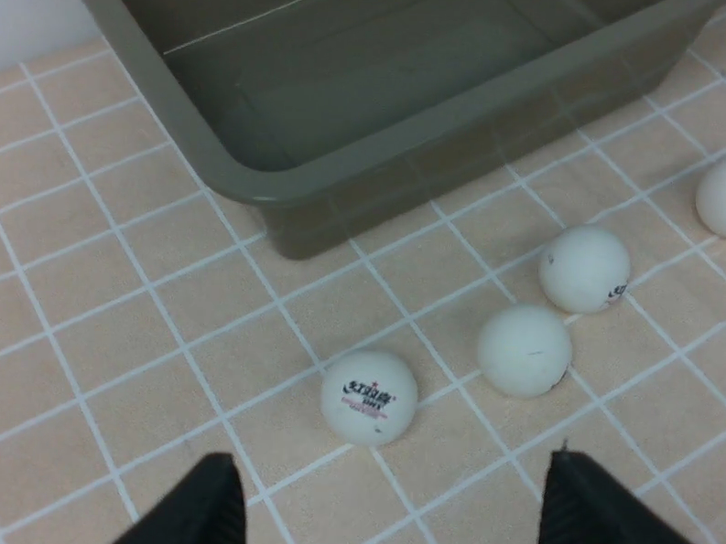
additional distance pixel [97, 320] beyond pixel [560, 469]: 26.4 centimeters
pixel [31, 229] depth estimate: 40.1 centimeters
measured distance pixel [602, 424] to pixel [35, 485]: 23.1 centimeters
